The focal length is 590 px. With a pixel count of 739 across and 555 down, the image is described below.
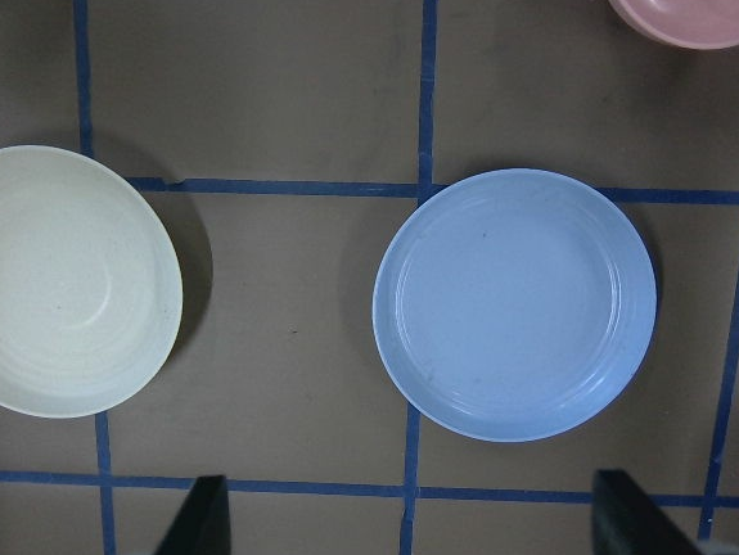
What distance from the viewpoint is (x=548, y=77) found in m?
0.418

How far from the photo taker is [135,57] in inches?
16.59

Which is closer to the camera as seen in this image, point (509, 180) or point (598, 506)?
point (598, 506)

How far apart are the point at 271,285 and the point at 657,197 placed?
29.3cm

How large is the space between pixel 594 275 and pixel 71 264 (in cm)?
39.2

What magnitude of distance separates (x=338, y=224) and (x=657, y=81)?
0.814 feet

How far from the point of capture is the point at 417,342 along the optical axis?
1.481ft

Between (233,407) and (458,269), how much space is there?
20.8 cm

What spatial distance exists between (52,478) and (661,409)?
49.4cm

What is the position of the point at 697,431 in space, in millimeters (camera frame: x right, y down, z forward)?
(258, 121, 469)

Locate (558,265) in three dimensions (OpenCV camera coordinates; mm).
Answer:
(140, -9, 441)

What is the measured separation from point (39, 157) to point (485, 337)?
13.68 inches

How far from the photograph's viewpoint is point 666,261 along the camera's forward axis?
0.443 meters

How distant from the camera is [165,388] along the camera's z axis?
0.470 m

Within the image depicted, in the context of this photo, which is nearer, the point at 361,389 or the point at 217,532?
the point at 217,532

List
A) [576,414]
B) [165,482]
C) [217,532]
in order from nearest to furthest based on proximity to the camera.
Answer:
[217,532]
[576,414]
[165,482]

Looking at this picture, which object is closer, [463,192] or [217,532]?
[217,532]

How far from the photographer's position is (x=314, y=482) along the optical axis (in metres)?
0.486

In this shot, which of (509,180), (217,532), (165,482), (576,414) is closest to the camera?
(217,532)

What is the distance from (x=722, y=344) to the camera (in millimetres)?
454

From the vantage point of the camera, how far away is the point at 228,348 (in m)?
0.462

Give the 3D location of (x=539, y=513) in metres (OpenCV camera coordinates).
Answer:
(0.138, 0.192, 0.487)

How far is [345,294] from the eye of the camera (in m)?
0.454
